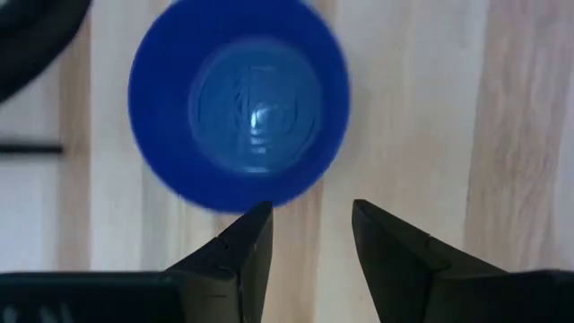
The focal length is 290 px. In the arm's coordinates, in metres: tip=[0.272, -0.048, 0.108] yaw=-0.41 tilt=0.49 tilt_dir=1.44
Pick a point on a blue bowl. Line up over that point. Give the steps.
Blue bowl: pixel (239, 103)
Where the gripper would land: (323, 209)
Gap right in the picture ≈ -0.055 m
Gap up in the picture ≈ 0.070 m
Picture right, in the arm's axes = (cos(yaw), sin(yaw)) = (cos(-0.41), sin(-0.41)) = (0.917, -0.399)
Picture up, in the arm's axes = (-sin(yaw), cos(yaw)) = (0.399, 0.917)
Move = gap right × picture right + gap up × picture up = -0.055 × (0.917, -0.399) + 0.070 × (0.399, 0.917) = (-0.023, 0.086) m
Goal = tip + move = (0.272, -0.048) + (-0.023, 0.086) = (0.249, 0.038) m
Length of the move = √((-0.023)² + 0.086²) = 0.089 m
Lined up already (within 0.02 m)? 0.089 ≥ 0.02, so no
